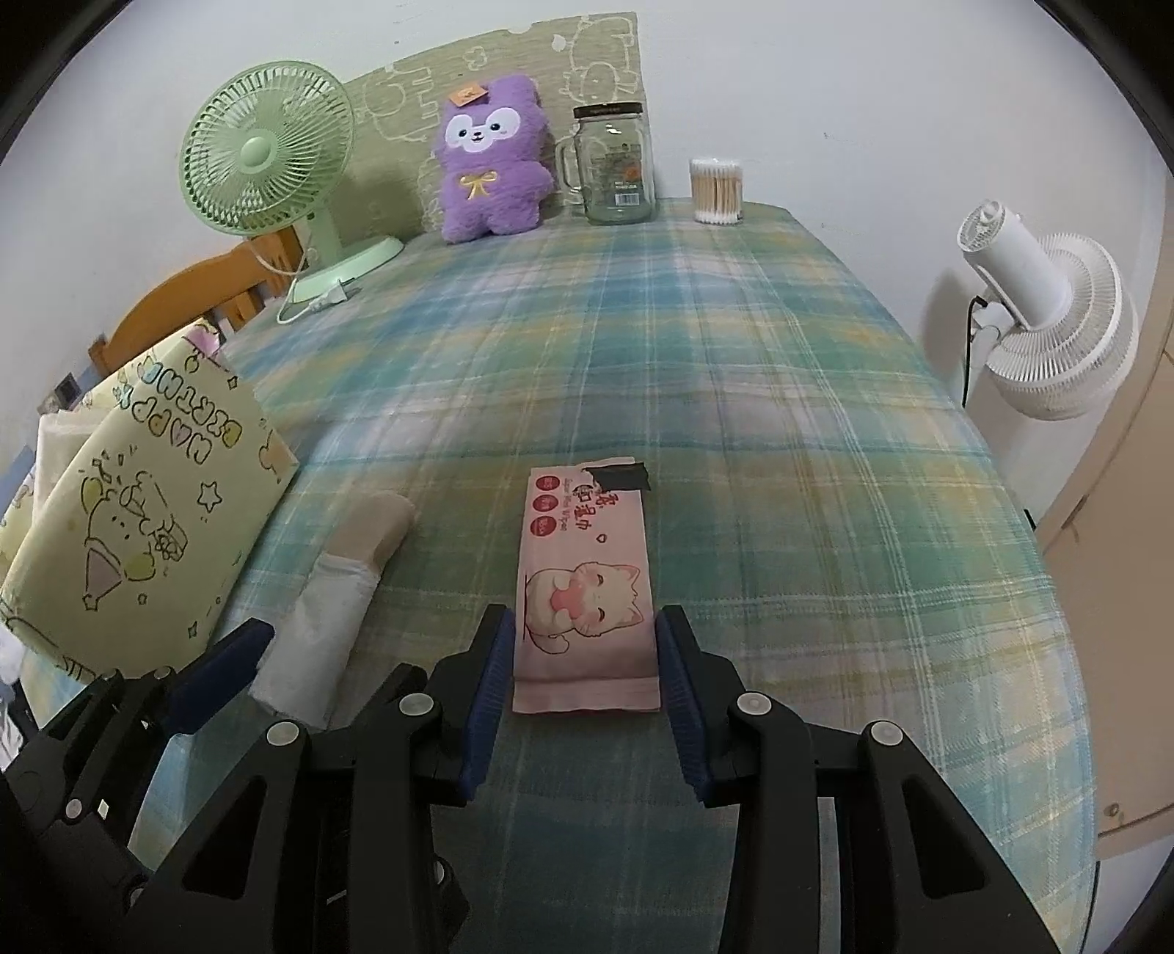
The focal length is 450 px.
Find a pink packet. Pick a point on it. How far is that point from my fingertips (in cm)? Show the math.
Where the fingertips would meet: pixel (587, 629), depth ≈ 12.9 cm
Pink packet: pixel (585, 650), depth ≈ 11.8 cm
Ahead = object depth − fingertip depth = 11.8 − 12.9 = -1.1 cm
Right of the fingertips ≈ -0.1 cm
Down from the fingertips ≈ 0.3 cm
Straight-line distance = √(ahead² + right² + down²) = √((-1.1)² + (-0.1)² + 0.3²) = 1.1 cm
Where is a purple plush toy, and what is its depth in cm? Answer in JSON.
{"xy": [491, 140], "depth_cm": 36.8}
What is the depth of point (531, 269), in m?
0.34
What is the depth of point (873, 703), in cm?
9.9
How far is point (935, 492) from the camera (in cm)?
14.1
